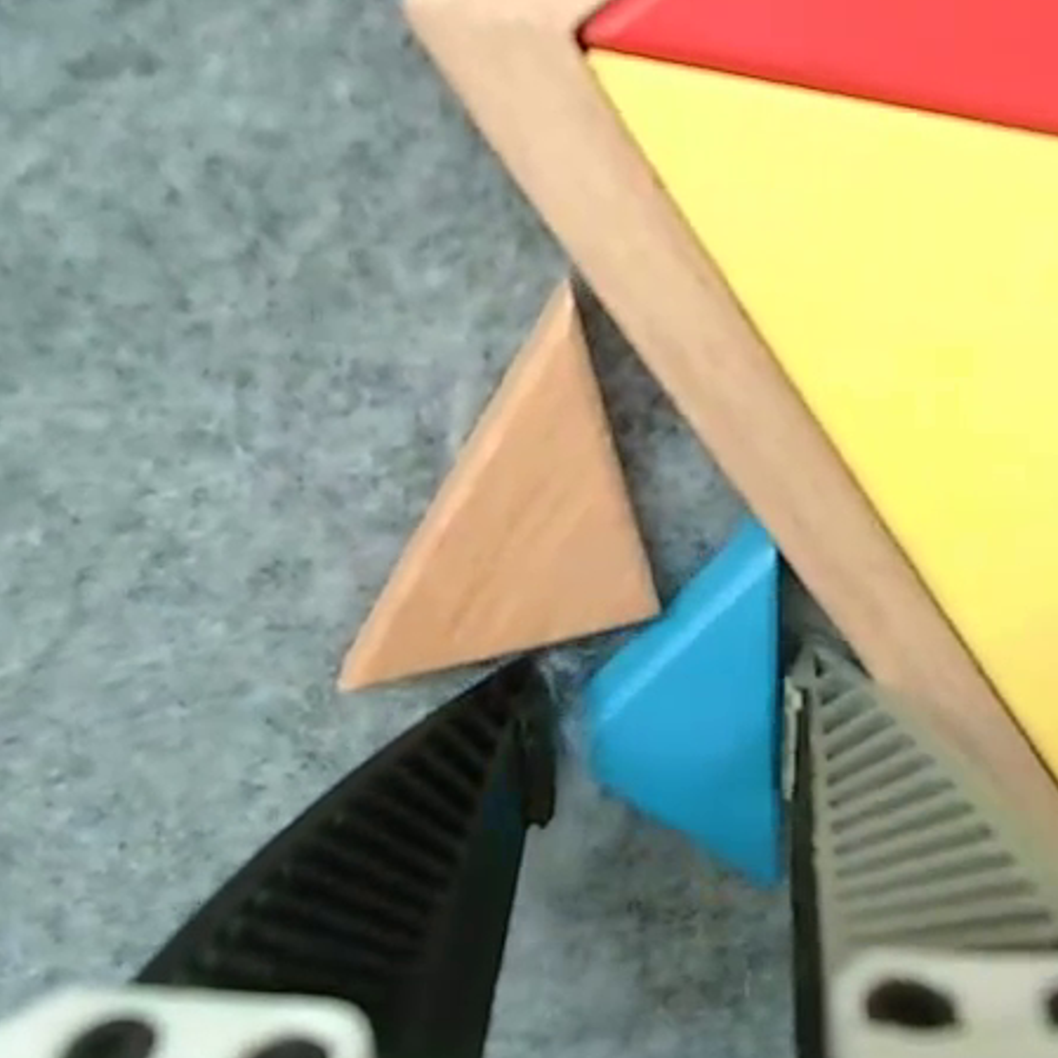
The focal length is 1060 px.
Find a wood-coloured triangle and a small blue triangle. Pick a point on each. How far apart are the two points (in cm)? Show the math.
Wood-coloured triangle: pixel (519, 540), depth ≈ 10.1 cm
Small blue triangle: pixel (686, 715), depth ≈ 11.1 cm
Gap across the image ≈ 2.5 cm
Depth gap = 11.1 - 10.1 = 1.0 cm
Straight-line distance = √(gap across the image² + depth gap²) = √(2.5² + 1.0²) = 2.7 cm
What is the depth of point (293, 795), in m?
0.13
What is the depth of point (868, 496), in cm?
9.9
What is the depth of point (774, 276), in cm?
8.9
